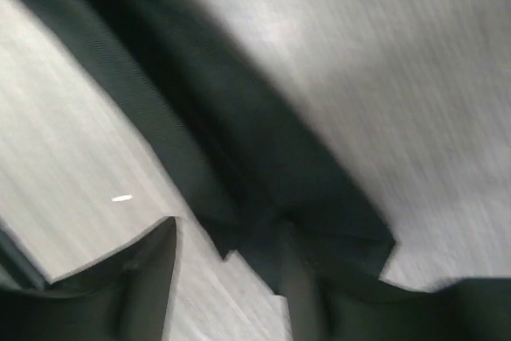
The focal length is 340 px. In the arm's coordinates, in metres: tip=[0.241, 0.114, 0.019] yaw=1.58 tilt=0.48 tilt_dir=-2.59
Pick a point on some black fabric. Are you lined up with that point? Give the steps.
Black fabric: at (245, 164)
Where the gripper would land: (232, 212)
Error right in the image ≈ 0.006 m
Error up in the image ≈ 0.025 m
Image right, in the arm's axes = (cos(yaw), sin(yaw)) = (cos(1.58), sin(1.58)) = (-0.009, 1.000)
Image up, in the arm's axes = (-sin(yaw), cos(yaw)) = (-1.000, -0.009)
Move = error right × image right + error up × image up = 0.006 × (-0.009, 1.000) + 0.025 × (-1.000, -0.009) = (-0.025, 0.006) m
Target = tip + move = (0.241, 0.114) + (-0.025, 0.006) = (0.216, 0.120) m
Length of the move = √((-0.025)² + 0.006²) = 0.026 m
Lined up (within 0.02 m)? 0.026 ≥ 0.02, so no
